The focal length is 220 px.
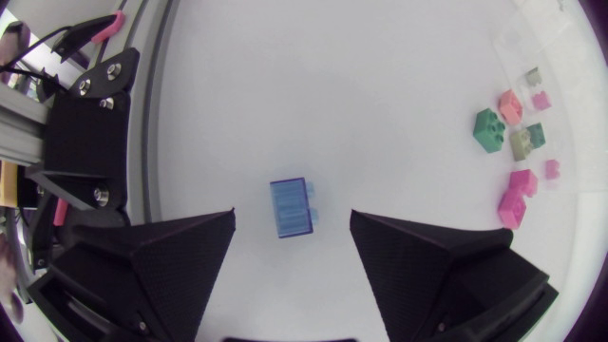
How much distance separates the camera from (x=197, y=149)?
0.149 meters

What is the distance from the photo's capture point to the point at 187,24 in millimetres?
168

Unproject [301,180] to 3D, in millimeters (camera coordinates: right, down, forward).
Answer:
(3, 12, 118)

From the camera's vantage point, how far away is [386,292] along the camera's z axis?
0.069 metres

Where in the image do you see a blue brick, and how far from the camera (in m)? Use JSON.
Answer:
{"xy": [292, 206], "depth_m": 0.115}

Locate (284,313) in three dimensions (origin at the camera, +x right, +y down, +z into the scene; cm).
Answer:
(-0.8, 11.4, 13.1)

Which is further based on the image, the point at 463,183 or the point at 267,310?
the point at 463,183

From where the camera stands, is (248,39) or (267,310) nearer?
(267,310)

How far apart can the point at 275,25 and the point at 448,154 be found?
194 mm

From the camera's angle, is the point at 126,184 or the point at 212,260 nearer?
the point at 212,260

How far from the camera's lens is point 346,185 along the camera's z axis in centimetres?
14.8

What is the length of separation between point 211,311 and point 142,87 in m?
0.179

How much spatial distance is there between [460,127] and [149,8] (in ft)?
1.034

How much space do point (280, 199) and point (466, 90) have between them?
21.9cm

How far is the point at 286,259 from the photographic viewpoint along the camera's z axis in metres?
0.139

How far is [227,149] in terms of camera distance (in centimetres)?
14.9

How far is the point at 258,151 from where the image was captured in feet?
0.492

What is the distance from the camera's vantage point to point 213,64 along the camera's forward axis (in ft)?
0.527
